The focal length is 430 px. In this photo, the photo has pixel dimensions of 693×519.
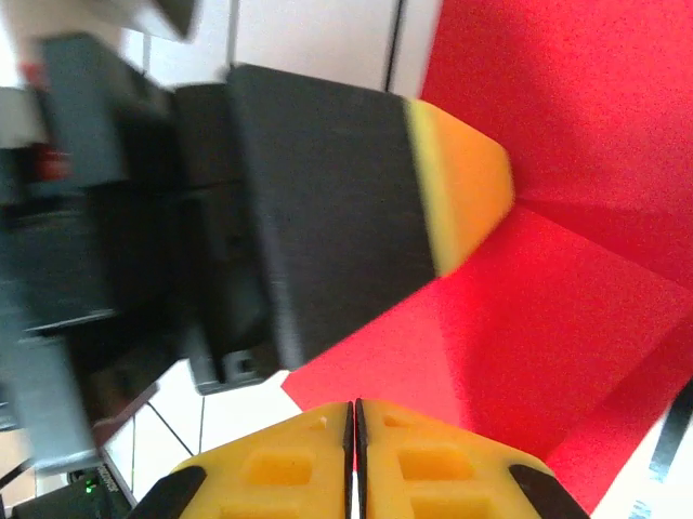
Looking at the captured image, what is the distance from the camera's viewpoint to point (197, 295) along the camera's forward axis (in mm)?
87

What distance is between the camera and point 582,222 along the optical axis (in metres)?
0.105

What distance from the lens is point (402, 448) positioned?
69mm

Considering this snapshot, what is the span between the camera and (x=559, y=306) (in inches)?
4.33

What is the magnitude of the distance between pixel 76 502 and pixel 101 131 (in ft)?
1.368

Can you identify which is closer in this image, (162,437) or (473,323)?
(473,323)

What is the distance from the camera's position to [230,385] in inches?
3.53

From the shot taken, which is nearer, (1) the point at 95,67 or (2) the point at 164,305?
(1) the point at 95,67

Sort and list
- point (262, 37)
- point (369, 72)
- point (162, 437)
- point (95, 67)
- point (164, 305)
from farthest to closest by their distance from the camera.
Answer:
point (162, 437)
point (262, 37)
point (369, 72)
point (164, 305)
point (95, 67)

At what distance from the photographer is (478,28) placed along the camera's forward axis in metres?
0.119

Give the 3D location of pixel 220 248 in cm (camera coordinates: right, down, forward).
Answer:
(-2.5, -0.3, 8.6)

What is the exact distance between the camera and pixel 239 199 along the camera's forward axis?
0.280 ft

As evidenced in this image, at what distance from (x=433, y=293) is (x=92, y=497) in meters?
0.390

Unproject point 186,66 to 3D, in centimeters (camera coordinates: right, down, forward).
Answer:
(-8.8, -10.9, 23.3)

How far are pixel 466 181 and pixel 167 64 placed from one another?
22.8 cm

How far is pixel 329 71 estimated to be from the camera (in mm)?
160

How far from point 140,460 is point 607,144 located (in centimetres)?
37.2

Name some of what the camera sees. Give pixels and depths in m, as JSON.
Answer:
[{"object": "paper", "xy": [563, 303], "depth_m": 0.109}]
